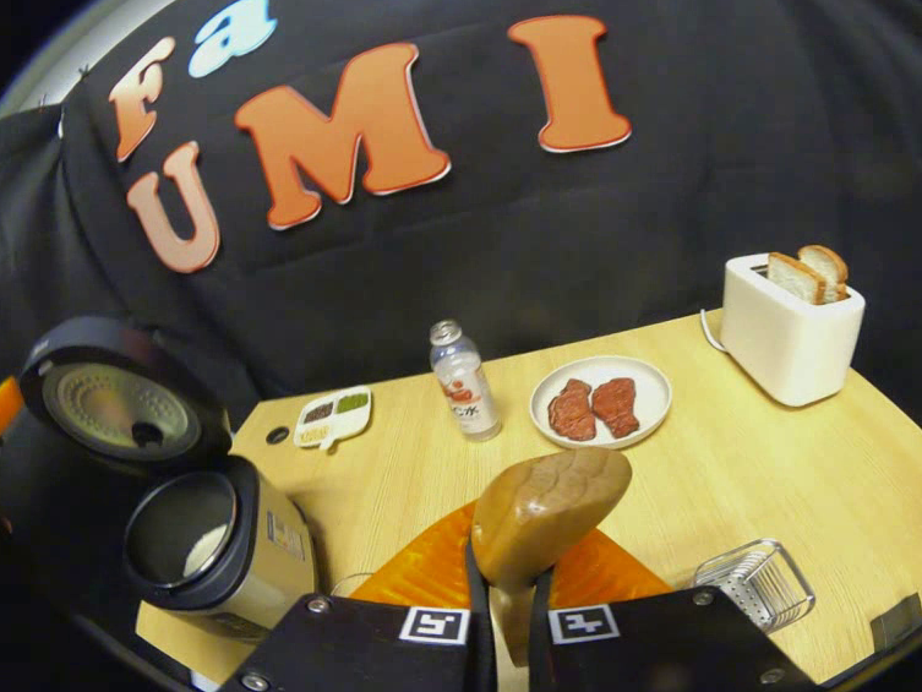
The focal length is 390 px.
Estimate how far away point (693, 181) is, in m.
0.64
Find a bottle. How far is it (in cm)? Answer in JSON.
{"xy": [454, 354], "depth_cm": 49.6}
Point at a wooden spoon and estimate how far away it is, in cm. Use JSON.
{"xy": [552, 495], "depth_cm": 8.1}
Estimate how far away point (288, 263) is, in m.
0.69
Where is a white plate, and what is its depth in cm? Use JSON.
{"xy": [590, 370], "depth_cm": 62.9}
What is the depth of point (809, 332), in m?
0.36
